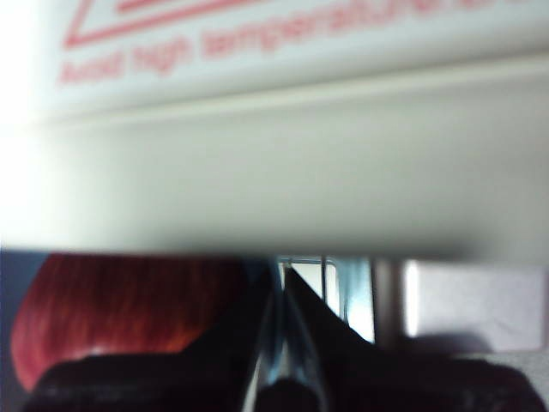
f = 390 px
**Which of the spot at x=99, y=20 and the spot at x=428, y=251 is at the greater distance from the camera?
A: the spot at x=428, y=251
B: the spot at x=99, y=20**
B

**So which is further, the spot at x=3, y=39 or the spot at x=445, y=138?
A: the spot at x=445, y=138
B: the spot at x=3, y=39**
B

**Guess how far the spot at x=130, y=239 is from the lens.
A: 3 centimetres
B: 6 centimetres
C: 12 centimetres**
C

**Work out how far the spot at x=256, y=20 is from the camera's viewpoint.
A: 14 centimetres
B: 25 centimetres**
A

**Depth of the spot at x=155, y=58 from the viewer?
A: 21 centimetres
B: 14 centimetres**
B

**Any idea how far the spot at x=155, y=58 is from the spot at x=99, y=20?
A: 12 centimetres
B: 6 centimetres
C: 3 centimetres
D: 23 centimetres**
C

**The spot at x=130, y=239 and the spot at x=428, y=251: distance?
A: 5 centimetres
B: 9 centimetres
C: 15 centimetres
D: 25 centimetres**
B

